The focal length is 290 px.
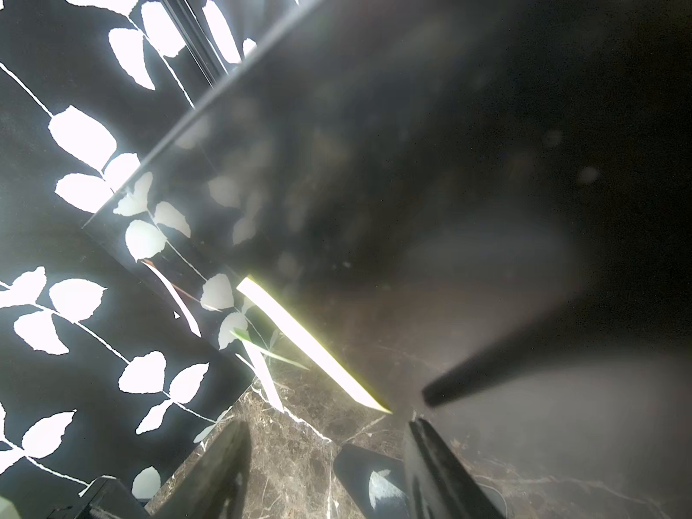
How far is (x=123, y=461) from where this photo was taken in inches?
24.52

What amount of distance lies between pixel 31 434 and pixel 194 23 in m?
0.804

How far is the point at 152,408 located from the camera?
2.083 feet

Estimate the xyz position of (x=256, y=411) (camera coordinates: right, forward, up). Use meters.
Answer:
(-0.214, 0.666, -0.336)

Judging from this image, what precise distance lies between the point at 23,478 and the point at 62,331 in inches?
11.48

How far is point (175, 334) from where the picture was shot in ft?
2.087

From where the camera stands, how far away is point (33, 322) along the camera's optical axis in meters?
0.471

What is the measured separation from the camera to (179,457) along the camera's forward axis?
0.707 metres

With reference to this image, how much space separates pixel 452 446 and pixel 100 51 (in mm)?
729

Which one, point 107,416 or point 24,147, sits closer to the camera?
point 24,147

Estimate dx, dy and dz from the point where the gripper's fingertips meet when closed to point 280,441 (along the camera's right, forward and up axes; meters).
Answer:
(-0.133, 0.499, -0.303)

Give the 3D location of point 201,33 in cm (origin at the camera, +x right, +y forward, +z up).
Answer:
(-28.8, 56.0, 41.7)

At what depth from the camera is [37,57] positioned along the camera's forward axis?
1.377 ft

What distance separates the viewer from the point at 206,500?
0.196 ft

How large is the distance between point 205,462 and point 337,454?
54.4cm

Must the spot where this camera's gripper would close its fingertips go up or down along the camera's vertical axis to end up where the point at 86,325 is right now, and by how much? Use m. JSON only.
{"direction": "down", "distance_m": 0.067}

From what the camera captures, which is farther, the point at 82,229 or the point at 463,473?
the point at 82,229

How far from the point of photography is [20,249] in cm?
44.4

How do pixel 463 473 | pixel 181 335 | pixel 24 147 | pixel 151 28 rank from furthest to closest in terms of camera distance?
pixel 181 335 → pixel 151 28 → pixel 24 147 → pixel 463 473

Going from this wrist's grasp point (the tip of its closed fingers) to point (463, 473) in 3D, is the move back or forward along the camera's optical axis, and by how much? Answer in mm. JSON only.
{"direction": "back", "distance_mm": 23}

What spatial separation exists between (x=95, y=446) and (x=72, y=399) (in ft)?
0.412

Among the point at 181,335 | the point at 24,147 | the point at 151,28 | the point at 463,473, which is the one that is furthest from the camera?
the point at 181,335

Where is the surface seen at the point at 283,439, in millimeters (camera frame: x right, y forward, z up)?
(-131, 592, -351)

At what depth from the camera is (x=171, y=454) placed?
692 mm

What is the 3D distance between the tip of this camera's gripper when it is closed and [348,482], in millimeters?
495

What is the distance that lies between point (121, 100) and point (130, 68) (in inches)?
2.19
